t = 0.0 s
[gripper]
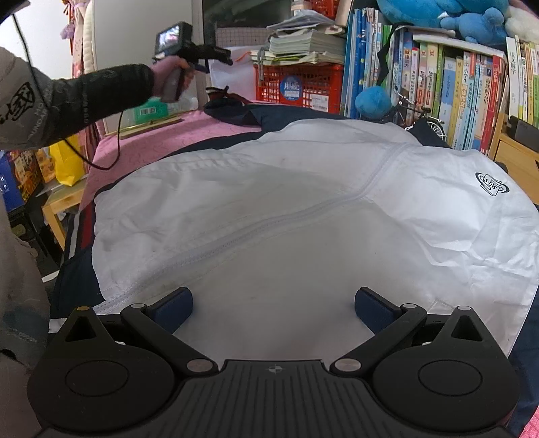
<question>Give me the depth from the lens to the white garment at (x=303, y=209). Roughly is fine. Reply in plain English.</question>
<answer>As far as I can tell, the white garment at (x=303, y=209) is 9 in from the camera.</answer>
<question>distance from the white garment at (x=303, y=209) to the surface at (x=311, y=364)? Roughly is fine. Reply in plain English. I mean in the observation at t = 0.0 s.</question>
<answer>Between the white garment at (x=303, y=209) and the surface at (x=311, y=364), the distance is 7 in.</answer>
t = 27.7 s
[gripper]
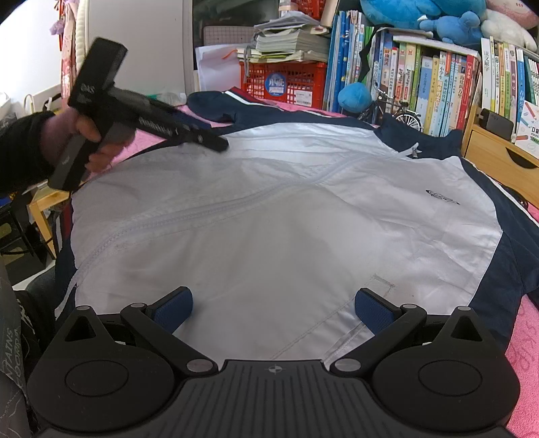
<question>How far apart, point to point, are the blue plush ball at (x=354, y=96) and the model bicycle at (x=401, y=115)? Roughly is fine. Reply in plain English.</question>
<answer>The vector from the blue plush ball at (x=354, y=96) to the model bicycle at (x=401, y=115) has a length of 5 in.</answer>
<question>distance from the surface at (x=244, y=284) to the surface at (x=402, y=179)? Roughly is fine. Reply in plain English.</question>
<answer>The surface at (x=244, y=284) and the surface at (x=402, y=179) are 9 in apart.</answer>
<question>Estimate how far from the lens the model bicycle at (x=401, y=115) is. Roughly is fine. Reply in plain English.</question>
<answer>Measured from the camera, the model bicycle at (x=401, y=115) is 19 in away.</answer>
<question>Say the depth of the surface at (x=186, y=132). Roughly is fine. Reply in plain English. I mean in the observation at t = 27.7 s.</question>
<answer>From where the picture was taken, the surface at (x=186, y=132) is about 9 in away.</answer>
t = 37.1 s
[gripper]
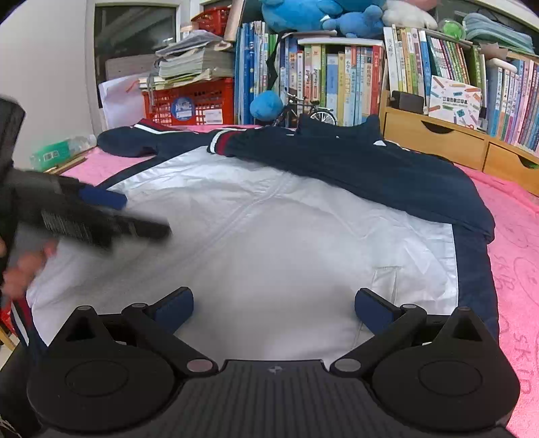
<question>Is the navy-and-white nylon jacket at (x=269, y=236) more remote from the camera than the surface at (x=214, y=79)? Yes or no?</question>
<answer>No.</answer>
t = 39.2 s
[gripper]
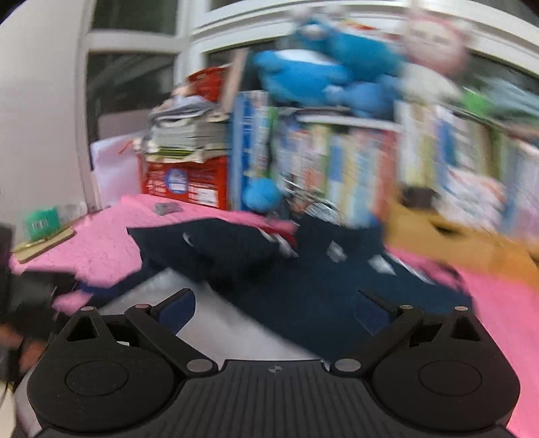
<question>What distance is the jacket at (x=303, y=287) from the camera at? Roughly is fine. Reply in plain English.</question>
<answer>As far as I can tell, the jacket at (x=303, y=287) is 13 in from the camera.</answer>
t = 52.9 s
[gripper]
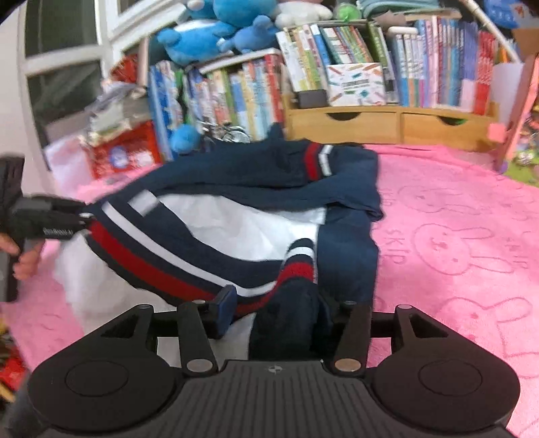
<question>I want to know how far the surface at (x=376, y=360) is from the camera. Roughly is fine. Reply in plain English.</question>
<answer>From where the picture was taken, the surface at (x=376, y=360) is about 5 in away.</answer>
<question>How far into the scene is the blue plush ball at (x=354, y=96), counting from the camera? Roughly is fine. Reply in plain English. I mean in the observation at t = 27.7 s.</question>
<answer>The distance between the lens and the blue plush ball at (x=354, y=96) is 19 in.</answer>
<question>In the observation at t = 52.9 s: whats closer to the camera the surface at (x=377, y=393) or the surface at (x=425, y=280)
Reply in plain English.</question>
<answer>Between the surface at (x=377, y=393) and the surface at (x=425, y=280), the one that comes first in depth is the surface at (x=377, y=393).</answer>
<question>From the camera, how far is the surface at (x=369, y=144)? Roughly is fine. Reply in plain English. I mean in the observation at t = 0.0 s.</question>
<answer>From where the picture was taken, the surface at (x=369, y=144) is about 10 in away.</answer>
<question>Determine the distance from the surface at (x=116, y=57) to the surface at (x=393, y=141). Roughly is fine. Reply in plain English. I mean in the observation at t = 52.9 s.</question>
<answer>Straight-line distance, the surface at (x=116, y=57) to the surface at (x=393, y=141): 42 in.</answer>
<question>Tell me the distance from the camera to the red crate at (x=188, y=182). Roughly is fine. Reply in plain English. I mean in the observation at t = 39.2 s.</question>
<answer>The distance from the camera to the red crate at (x=188, y=182) comes out to 25 in.</answer>
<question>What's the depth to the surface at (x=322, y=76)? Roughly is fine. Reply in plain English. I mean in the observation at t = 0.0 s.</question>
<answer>The range from the camera to the surface at (x=322, y=76) is 21 in.</answer>
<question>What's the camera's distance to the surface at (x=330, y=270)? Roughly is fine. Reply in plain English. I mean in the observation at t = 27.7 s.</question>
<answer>The estimated depth of the surface at (x=330, y=270) from the camera is 7 in.</answer>
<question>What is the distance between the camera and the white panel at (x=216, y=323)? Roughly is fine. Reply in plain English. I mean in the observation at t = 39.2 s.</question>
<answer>The white panel at (x=216, y=323) is at a depth of 11 in.</answer>
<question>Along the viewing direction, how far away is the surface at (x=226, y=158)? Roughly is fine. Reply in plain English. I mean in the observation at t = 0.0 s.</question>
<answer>The camera is separated from the surface at (x=226, y=158) by 11 in.</answer>
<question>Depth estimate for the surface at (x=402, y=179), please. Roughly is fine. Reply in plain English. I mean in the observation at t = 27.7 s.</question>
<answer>Along the camera's viewing axis, the surface at (x=402, y=179) is 11 in out.</answer>
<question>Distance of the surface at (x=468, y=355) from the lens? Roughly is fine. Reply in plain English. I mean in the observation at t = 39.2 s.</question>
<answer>The camera sees the surface at (x=468, y=355) at a depth of 2 in.</answer>
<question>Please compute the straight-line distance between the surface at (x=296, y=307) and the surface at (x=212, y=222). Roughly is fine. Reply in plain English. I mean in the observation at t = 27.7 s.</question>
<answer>Between the surface at (x=296, y=307) and the surface at (x=212, y=222), the distance is 4 in.</answer>
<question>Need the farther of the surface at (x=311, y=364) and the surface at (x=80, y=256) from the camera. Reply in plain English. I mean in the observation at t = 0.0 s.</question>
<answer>Between the surface at (x=311, y=364) and the surface at (x=80, y=256), the greater distance from the camera belongs to the surface at (x=80, y=256).</answer>
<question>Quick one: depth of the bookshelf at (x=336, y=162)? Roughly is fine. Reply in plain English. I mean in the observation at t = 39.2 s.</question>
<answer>The distance between the lens and the bookshelf at (x=336, y=162) is 20 in.</answer>
